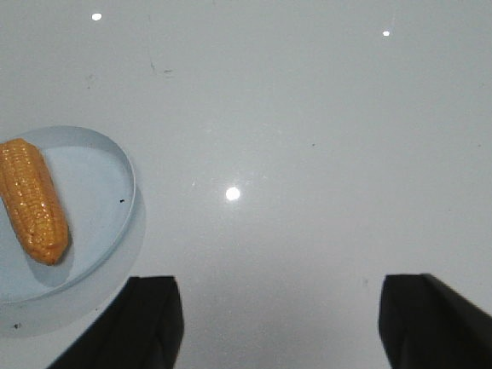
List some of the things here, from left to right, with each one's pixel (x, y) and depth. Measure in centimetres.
- orange corn cob: [36, 214], 35.6 cm
- light blue plate: [94, 180], 41.6 cm

